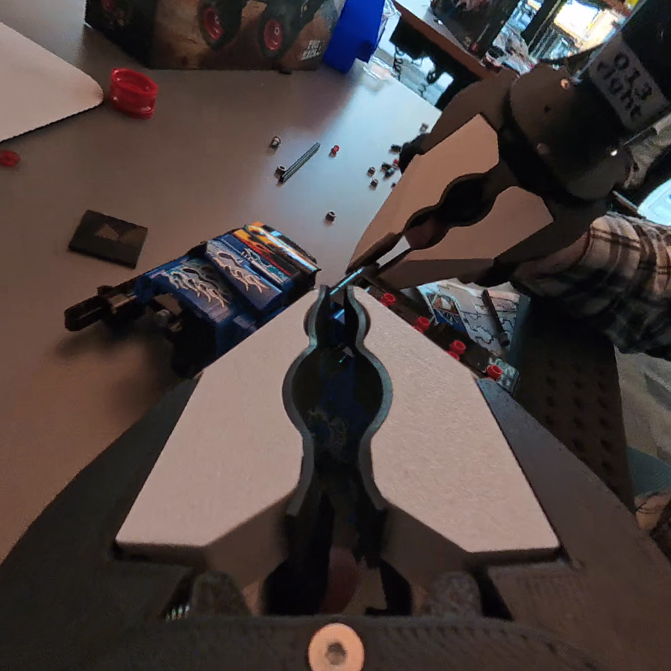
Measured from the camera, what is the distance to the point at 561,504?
0.226 feet

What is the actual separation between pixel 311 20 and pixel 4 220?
0.42 metres

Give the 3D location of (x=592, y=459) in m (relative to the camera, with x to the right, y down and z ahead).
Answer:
(0.162, 0.078, 0.283)

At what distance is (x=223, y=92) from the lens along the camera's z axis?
42.2 cm

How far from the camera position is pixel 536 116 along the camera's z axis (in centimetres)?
22.0

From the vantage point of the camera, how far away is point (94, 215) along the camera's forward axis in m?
0.25

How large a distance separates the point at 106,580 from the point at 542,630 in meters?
0.06

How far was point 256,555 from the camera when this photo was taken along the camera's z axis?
0.223ft

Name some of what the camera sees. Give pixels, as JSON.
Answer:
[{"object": "axle", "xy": [354, 272]}]

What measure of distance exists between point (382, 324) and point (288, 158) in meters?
0.33

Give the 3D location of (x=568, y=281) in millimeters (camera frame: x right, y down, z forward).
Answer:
(176, -40, 342)

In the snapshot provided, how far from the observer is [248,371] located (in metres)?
0.10

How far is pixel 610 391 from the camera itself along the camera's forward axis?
34.9 cm

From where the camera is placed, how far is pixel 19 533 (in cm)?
15.0

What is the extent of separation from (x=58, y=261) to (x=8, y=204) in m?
0.04
